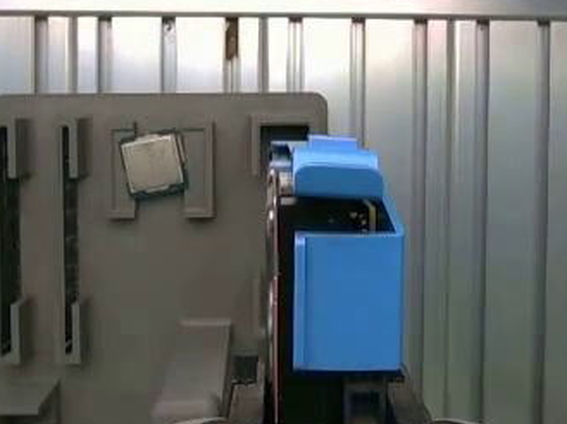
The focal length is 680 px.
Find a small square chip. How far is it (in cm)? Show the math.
Position in the image: (154, 161)
Opposite edges: (149, 135), (159, 195)
Size in the image = sqrt((159 - 149)^2 + (195 - 135)^2) = 61 px
Actual size ≈ 3.6 cm
Distance = focal length * actual size / size in the image = 680 * 3.6 / 61 = 40.1 cm
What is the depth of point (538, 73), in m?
0.439
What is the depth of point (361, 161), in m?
0.135
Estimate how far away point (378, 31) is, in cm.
43.5
